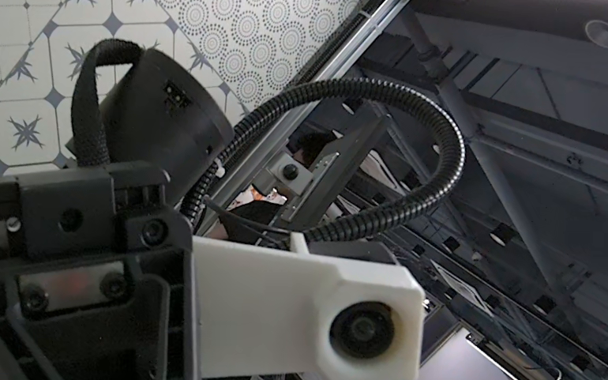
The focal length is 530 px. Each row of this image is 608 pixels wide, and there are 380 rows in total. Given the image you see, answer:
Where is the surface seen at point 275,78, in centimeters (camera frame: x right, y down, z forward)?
(-4.8, -14.7, 79.6)

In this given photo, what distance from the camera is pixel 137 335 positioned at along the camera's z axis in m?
0.133

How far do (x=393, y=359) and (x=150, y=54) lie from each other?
14.9 centimetres

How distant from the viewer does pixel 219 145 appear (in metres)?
0.245

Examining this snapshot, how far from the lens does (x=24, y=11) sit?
0.577 meters

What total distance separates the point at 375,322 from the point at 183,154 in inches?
4.21

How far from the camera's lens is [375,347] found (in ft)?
0.582

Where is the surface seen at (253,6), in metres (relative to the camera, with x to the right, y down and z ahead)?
(-0.073, -0.223, 0.736)

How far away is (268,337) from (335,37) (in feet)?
2.266

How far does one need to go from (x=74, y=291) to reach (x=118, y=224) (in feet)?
0.078

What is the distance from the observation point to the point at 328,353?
0.571 feet

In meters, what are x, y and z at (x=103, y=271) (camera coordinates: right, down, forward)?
(-0.054, 0.020, 0.134)

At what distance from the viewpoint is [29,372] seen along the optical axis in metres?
0.104

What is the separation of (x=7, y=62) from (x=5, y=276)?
0.563 metres

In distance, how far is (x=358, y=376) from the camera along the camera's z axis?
17.5cm

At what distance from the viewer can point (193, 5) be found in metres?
0.690

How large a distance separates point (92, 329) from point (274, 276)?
0.067 m

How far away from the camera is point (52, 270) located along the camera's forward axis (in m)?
0.129
